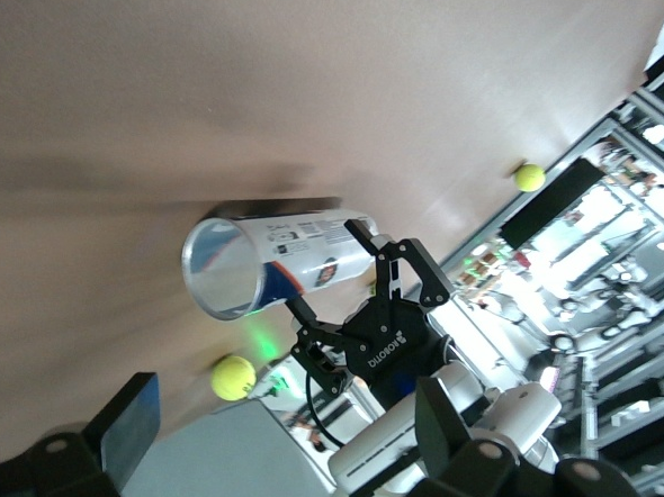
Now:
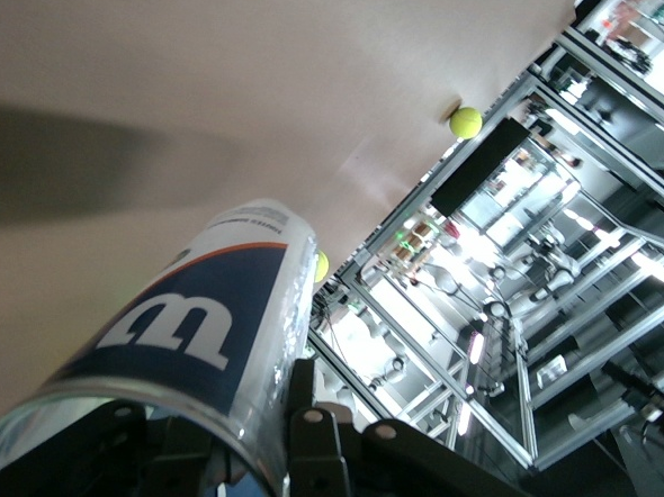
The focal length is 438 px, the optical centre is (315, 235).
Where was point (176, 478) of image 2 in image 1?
on the gripper
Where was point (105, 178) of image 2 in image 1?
hidden
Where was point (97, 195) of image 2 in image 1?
hidden
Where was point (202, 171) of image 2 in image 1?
hidden
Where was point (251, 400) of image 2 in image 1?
moved
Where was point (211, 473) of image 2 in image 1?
on the gripper
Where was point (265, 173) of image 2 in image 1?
hidden
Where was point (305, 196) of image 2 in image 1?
hidden
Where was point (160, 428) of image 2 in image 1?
on the gripper
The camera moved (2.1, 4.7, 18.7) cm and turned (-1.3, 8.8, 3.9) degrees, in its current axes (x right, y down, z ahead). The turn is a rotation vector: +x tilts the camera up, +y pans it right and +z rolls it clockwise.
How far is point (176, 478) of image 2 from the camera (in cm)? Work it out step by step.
Same point in image 1: it moves with the camera, so can't triangulate
Depth by eye ~ 8.9 cm
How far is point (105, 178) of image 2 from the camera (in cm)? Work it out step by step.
Same point in image 1: hidden, so can't triangulate
Depth by eye ~ 26.7 cm
